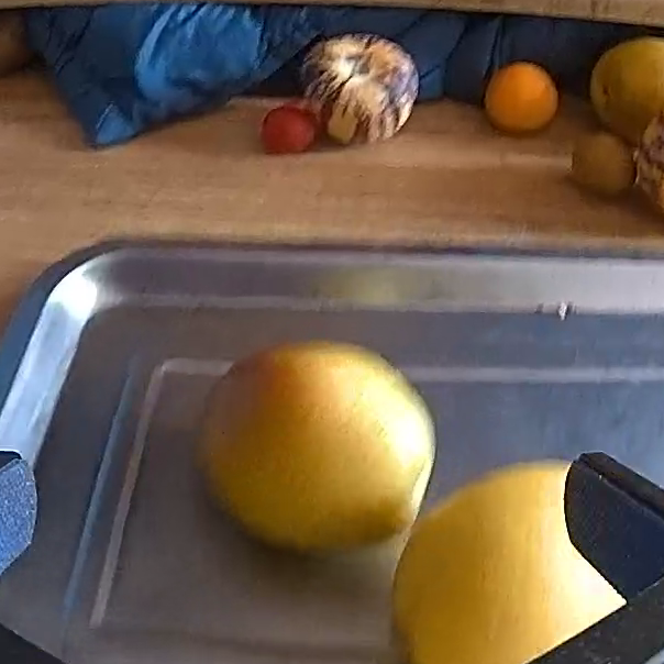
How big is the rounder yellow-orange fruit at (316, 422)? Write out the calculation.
True span ≈ 5.6 cm
Opposite edges: (316, 342), (316, 556)
Span in the image = 556 − 342 = 214 px
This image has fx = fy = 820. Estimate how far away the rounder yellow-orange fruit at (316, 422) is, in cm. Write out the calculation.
Distance from the camera = focal length × true span / span in the image = 820 × 5.6 / 214 = 21.5 cm
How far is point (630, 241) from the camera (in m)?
0.324
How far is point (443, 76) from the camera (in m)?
0.414
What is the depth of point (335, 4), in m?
0.396
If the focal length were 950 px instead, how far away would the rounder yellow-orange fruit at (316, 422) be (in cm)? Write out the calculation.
Distance from the camera = focal length × true span / span in the image = 950 × 5.6 / 214 = 24.9 cm
